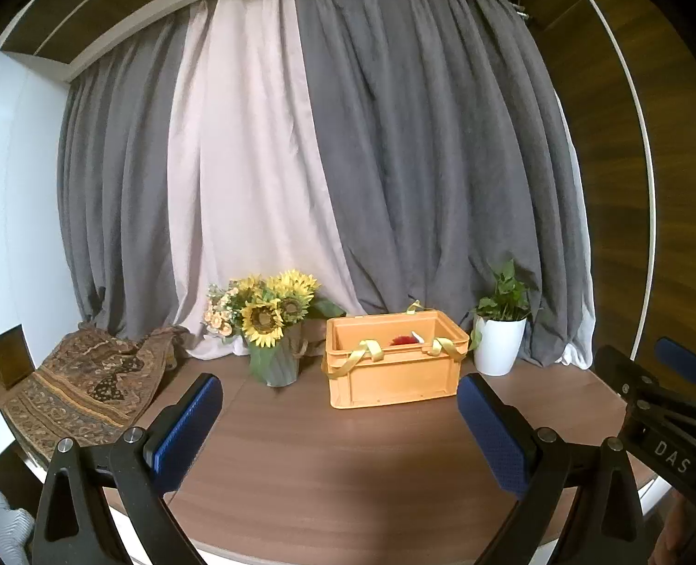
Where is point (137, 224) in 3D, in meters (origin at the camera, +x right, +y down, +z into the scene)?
(-0.630, -0.183, 0.674)

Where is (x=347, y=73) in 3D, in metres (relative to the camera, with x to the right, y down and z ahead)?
(0.002, -0.515, 0.564)

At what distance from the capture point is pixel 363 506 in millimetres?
317

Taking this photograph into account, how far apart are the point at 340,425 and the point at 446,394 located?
0.783 feet

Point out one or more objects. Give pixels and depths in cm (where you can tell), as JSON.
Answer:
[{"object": "patterned brown cloth", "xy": [86, 387]}, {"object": "white potted plant", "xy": [500, 336], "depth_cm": 58.3}, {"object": "orange plastic crate", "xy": [392, 373], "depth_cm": 54.3}]

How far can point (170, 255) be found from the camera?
2.441 feet

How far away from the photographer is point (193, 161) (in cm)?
65.8

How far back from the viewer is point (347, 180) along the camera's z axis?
0.690m

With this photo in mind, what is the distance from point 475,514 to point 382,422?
0.269m

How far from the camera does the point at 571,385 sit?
51.1 cm

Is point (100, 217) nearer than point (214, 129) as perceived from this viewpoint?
No

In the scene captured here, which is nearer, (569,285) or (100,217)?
(569,285)

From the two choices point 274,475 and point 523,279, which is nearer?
point 274,475

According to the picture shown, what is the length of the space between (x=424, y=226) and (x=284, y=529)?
28.28 inches

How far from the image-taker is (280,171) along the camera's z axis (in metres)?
0.665

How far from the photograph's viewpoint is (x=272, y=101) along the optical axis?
0.611 m

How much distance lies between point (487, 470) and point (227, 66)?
109.3cm

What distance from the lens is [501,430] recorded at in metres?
0.070
